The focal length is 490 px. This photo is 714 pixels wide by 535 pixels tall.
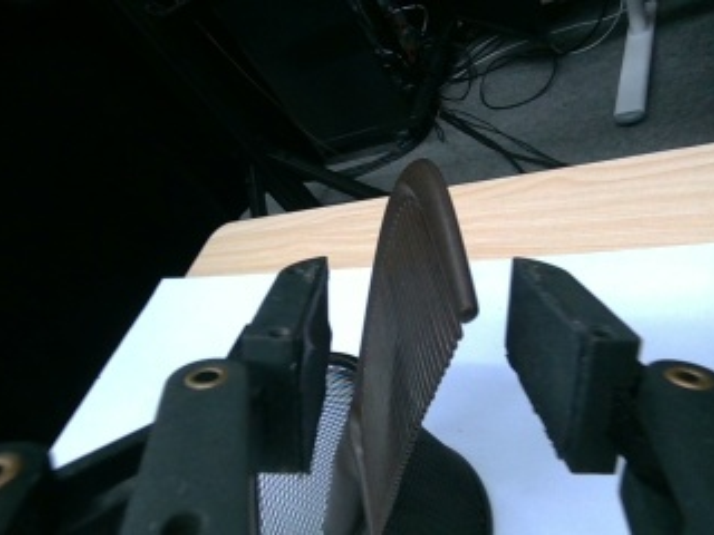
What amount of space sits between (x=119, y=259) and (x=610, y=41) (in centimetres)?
152.4

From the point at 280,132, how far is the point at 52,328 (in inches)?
31.92

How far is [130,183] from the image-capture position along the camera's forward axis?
131.5cm

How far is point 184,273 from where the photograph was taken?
144.5cm

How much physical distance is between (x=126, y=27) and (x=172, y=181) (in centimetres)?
41.0

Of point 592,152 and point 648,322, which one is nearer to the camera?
point 648,322

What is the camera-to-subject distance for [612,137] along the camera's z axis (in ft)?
3.868

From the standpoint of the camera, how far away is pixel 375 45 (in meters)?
1.457

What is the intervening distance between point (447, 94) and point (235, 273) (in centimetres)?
142.3

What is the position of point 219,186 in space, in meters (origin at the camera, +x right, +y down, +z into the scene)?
(-0.436, -0.260, 1.568)

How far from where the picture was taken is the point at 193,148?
148.6cm

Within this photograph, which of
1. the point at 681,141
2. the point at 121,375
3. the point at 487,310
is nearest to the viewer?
the point at 487,310

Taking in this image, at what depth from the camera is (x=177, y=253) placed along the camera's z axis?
4.686 ft

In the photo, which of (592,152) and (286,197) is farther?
(286,197)

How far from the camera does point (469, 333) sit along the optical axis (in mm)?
285

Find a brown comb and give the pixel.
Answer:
(409, 335)

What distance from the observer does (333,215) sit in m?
0.479

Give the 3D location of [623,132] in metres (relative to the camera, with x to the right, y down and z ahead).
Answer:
(0.661, -0.335, 1.168)
